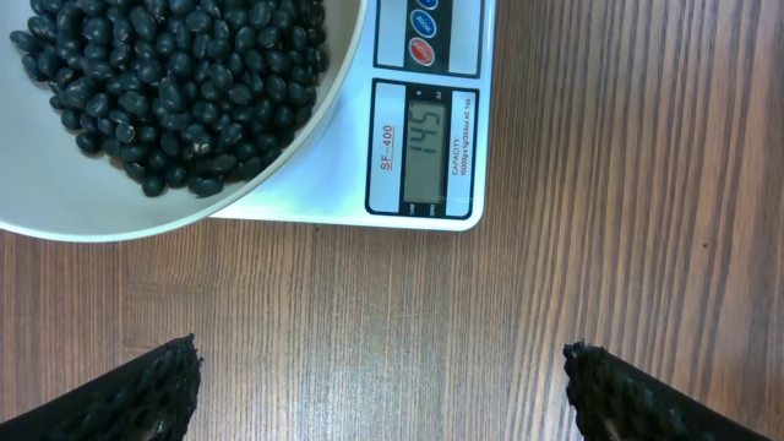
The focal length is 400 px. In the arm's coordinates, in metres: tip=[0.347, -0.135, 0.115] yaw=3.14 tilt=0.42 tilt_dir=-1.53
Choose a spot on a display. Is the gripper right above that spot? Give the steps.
Display: at (423, 185)
Where the gripper would land: (395, 275)
Error right in the image: about 0.014 m
Error up in the image: about 0.048 m
Image right, in the arm's axes = (cos(yaw), sin(yaw)) = (cos(3.14), sin(3.14)) = (-1.000, 0.002)
Image up, in the arm's axes = (-sin(yaw), cos(yaw)) = (-0.002, -1.000)
Move = error right * image right + error up * image up = 0.014 * (-1.000, 0.002) + 0.048 * (-0.002, -1.000) = (-0.014, -0.048) m
Goal = tip + move = (0.347, -0.135) + (-0.014, -0.048) = (0.333, -0.183) m
Length of the move = sqrt((-0.014)^2 + (-0.048)^2) = 0.050 m
Lined up (within 0.02 m)? 0.050 >= 0.02, so no
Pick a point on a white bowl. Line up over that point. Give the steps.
White bowl: at (71, 200)
Where the gripper would land: (395, 275)
Error right in the image: about -0.119 m
Error up in the image: about 0.039 m
Image right, in the arm's axes = (cos(yaw), sin(yaw)) = (cos(3.14), sin(3.14)) = (-1.000, 0.002)
Image up, in the arm's axes = (-sin(yaw), cos(yaw)) = (-0.002, -1.000)
Move = error right * image right + error up * image up = -0.119 * (-1.000, 0.002) + 0.039 * (-0.002, -1.000) = (0.119, -0.039) m
Goal = tip + move = (0.347, -0.135) + (0.119, -0.039) = (0.466, -0.174) m
Length of the move = sqrt(0.119^2 + (-0.039)^2) = 0.125 m
Lined up before moving (within 0.02 m)? 0.125 >= 0.02, so no
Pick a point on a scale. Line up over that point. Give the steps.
Scale: at (390, 173)
Where the gripper would land: (395, 275)
Error right in the image: about -0.003 m
Error up in the image: about 0.054 m
Image right, in the arm's axes = (cos(yaw), sin(yaw)) = (cos(3.14), sin(3.14)) = (-1.000, 0.002)
Image up, in the arm's axes = (-sin(yaw), cos(yaw)) = (-0.002, -1.000)
Move = error right * image right + error up * image up = -0.003 * (-1.000, 0.002) + 0.054 * (-0.002, -1.000) = (0.003, -0.054) m
Goal = tip + move = (0.347, -0.135) + (0.003, -0.054) = (0.350, -0.189) m
Length of the move = sqrt(0.003^2 + (-0.054)^2) = 0.054 m
Lined up before moving (within 0.02 m)? 0.054 >= 0.02, so no
